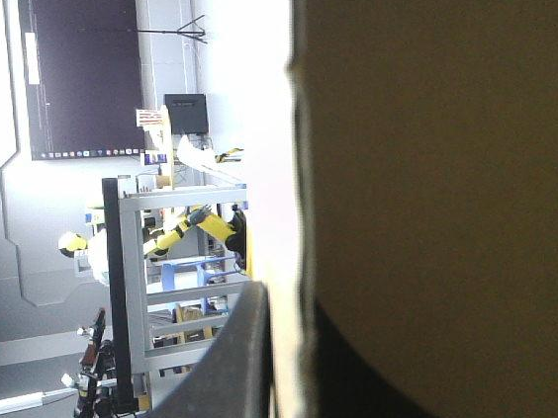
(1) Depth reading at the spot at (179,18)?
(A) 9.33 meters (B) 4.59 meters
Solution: B
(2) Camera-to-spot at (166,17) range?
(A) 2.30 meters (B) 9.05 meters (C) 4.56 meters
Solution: C
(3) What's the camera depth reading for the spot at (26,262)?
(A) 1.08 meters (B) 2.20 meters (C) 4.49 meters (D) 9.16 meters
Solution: C
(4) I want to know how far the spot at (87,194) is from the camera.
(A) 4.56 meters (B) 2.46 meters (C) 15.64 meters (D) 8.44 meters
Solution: A
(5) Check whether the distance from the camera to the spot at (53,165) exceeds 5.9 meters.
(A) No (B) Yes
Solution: A
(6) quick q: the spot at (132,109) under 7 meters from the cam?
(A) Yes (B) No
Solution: A
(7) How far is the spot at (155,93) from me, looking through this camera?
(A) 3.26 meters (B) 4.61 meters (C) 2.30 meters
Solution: B
